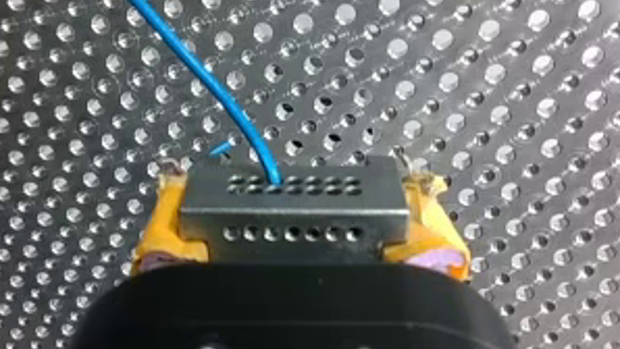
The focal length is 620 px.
> Distance of pixel (175,65) from camera < 20cm? True or false?
false
> Between the connector at (292,208) and the perforated worktop at (527,61), what's closest to the camera?
the connector
> Of the two, pixel (55,287) and pixel (618,231), which is closest to the camera?
pixel (618,231)
> What distance separates pixel (84,252) from the camera?
36.4cm
> Which would the camera see as farther away: pixel (394,138) or pixel (136,229)?
pixel (136,229)
